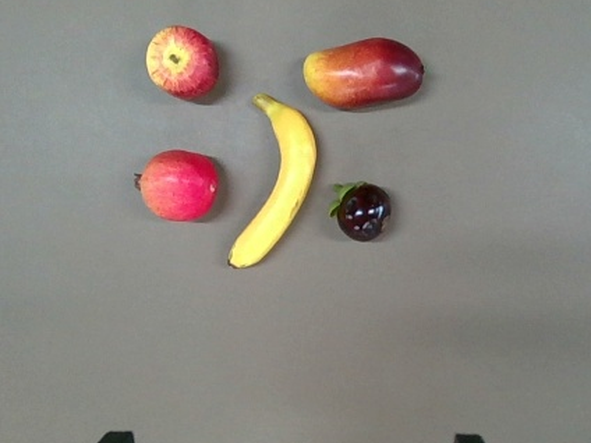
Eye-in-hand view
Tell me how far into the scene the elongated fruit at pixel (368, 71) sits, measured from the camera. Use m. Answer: 0.530
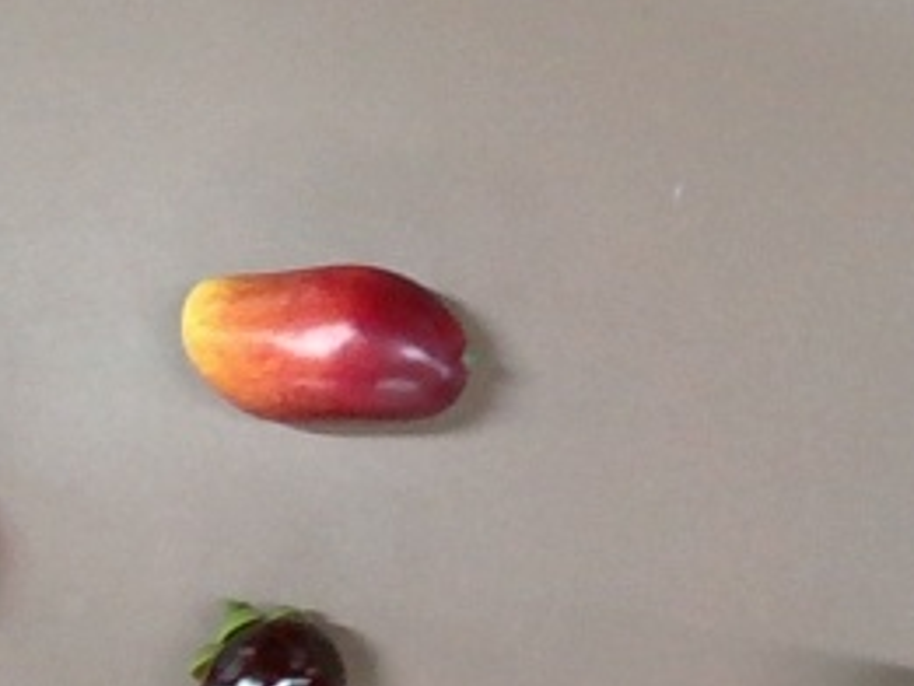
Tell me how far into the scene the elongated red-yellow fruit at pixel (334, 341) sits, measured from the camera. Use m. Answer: 0.531
